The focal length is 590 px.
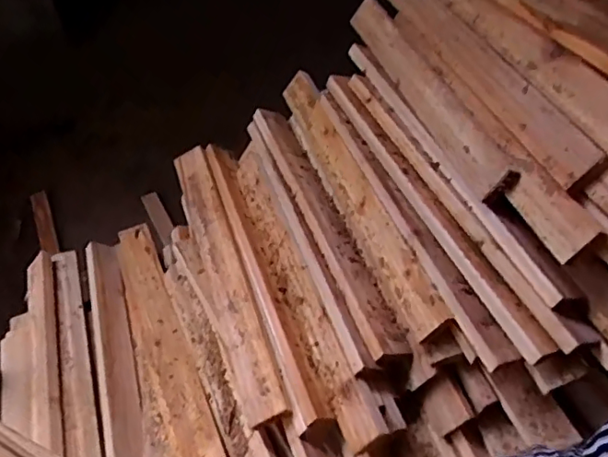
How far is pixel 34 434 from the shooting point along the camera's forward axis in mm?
842

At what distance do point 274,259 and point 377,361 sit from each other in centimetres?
22.5

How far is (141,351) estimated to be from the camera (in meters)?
0.904

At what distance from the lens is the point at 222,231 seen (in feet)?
2.907

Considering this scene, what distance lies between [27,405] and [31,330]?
0.134 meters

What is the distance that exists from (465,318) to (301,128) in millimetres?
446

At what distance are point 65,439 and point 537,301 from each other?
2.128 feet

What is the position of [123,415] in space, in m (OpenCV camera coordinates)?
(-0.253, 0.263, 0.829)

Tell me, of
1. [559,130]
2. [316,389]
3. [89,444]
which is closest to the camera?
[559,130]

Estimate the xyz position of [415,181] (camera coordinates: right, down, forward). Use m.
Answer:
(0.141, -0.060, 0.753)

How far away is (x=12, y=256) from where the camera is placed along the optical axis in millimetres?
1950

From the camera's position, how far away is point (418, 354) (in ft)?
2.318

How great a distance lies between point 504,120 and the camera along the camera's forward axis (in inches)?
27.28

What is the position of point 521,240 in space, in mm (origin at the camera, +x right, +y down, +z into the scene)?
(242, 14, 656)

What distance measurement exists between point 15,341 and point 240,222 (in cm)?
43.2

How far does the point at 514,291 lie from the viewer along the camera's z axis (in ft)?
2.137

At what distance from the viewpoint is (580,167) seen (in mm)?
599

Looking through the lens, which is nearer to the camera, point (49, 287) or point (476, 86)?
point (476, 86)

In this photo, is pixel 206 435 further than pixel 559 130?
Yes

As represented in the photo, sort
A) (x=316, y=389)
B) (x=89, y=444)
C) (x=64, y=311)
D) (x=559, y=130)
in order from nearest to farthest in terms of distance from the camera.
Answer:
1. (x=559, y=130)
2. (x=316, y=389)
3. (x=89, y=444)
4. (x=64, y=311)

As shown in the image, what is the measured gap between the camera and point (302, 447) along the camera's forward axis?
702 mm

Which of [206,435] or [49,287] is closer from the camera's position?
[206,435]

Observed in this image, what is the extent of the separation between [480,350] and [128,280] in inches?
23.45
